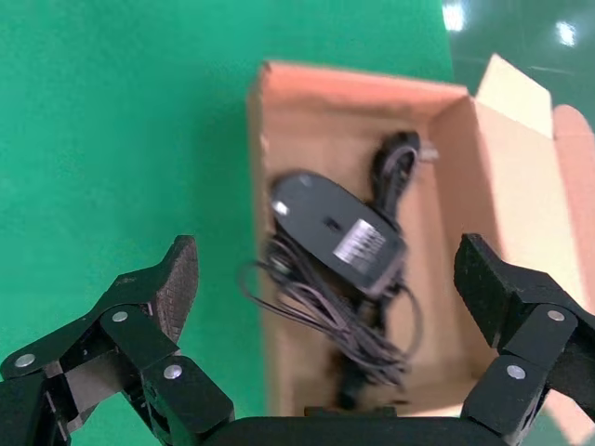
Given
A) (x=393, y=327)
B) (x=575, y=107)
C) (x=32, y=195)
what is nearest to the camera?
(x=32, y=195)

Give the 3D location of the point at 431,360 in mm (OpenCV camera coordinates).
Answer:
(103, 106, 307)

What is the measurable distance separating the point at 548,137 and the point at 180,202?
0.367 metres

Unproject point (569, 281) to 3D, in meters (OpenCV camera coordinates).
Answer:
(0.252, 0.054, 0.370)

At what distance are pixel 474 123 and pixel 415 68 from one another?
0.091m

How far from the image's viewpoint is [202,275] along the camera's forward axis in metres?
0.266

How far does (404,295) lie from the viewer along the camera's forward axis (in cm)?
31.2

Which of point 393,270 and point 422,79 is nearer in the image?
point 393,270

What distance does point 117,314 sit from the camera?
0.327 ft

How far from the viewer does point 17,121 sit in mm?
250

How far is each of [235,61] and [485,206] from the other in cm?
22.3

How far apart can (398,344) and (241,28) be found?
10.75 inches

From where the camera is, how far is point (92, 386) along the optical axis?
9.5cm

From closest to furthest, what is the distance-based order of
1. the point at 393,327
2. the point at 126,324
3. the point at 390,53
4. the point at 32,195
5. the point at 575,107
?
the point at 126,324
the point at 32,195
the point at 393,327
the point at 390,53
the point at 575,107

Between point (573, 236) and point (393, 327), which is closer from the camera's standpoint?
point (393, 327)

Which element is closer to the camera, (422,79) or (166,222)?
(166,222)

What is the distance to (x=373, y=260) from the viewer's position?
0.279m

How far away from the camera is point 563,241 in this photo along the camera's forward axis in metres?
0.379

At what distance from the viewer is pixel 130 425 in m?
0.232

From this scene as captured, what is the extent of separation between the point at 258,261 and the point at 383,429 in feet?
0.666

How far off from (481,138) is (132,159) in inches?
10.20

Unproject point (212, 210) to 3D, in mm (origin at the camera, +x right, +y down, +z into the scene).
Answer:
(-58, -9, 279)

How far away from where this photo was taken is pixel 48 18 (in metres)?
0.272
